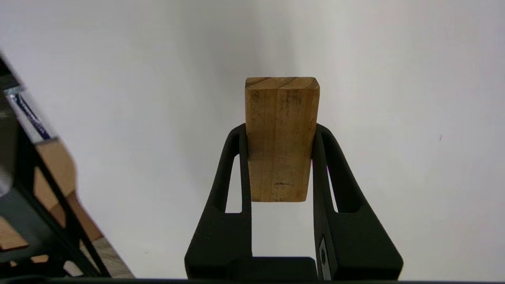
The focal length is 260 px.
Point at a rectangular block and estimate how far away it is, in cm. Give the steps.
Pixel: (285, 158)
Edges: (247, 139), (313, 139)
Size in the image = 313 − 247 = 66 px
Actual size ≈ 3.0 cm
Distance from the camera = focal length × actual size ÷ size in the image = 260 × 3.0 ÷ 66 = 11.8 cm
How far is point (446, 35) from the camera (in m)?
0.221
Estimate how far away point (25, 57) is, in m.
0.224
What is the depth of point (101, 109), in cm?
24.6
